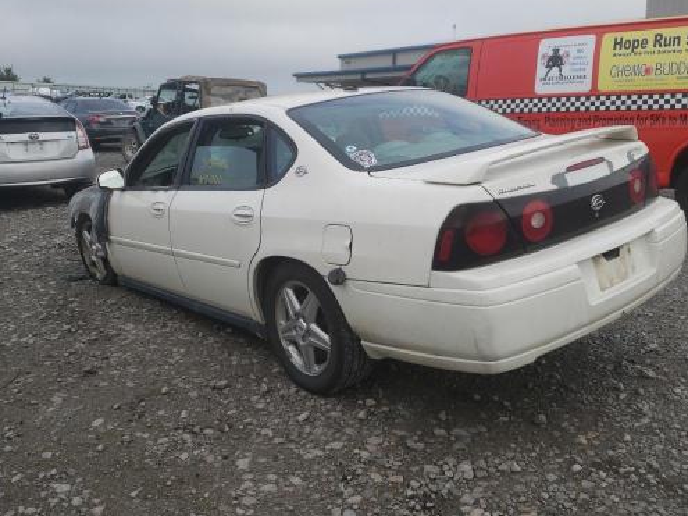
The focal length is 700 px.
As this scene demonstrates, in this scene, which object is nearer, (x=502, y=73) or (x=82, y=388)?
(x=82, y=388)

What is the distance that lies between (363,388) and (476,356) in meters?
0.91

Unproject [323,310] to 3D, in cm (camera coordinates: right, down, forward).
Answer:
(-9, 22, 299)

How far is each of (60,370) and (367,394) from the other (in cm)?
165

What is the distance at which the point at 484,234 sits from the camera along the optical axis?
2.49 metres

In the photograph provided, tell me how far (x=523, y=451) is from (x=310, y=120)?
1738mm

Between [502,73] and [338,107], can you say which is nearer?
[338,107]

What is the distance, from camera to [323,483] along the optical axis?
2591mm

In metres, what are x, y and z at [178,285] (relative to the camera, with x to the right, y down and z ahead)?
(-0.94, 0.16, 4.01)

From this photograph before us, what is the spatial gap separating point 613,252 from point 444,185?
2.61 feet

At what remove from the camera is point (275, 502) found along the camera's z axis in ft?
8.18

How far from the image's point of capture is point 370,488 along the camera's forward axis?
2538 millimetres

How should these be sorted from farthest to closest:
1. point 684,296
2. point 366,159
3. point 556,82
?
point 556,82
point 684,296
point 366,159

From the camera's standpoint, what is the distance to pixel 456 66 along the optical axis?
7.51 metres

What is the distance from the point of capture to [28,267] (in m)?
5.80

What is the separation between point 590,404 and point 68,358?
2.70 meters

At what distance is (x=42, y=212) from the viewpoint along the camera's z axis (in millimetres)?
8508

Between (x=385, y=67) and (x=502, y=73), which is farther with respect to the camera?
(x=385, y=67)

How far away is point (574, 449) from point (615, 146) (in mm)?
1381

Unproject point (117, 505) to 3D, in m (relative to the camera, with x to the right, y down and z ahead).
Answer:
(-0.80, 0.87, 2.52)

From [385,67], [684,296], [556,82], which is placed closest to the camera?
[684,296]

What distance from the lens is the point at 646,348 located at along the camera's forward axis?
3596 mm

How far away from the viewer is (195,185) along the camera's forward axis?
3799 millimetres
